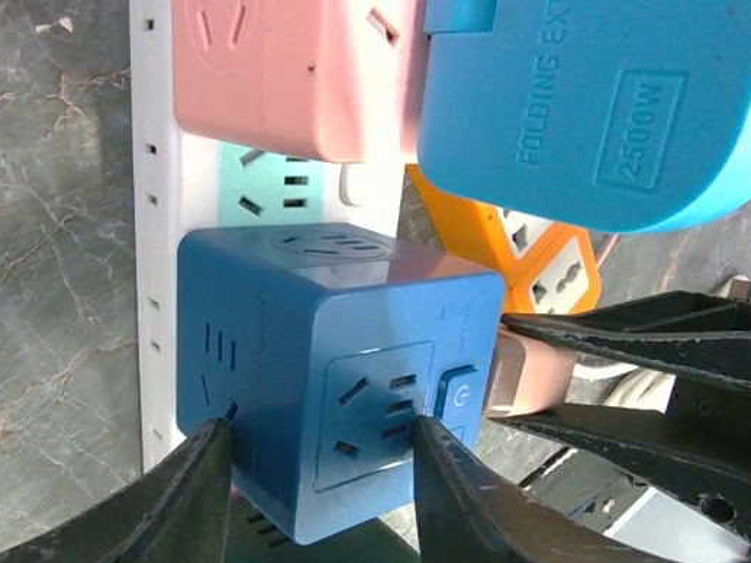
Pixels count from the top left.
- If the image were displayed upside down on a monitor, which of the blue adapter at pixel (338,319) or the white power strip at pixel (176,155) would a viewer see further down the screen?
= the white power strip
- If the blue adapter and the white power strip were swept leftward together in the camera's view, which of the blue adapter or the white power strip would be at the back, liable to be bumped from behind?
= the blue adapter
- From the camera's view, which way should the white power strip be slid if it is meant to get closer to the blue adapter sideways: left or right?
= right
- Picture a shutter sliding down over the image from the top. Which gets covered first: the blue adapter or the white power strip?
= the white power strip
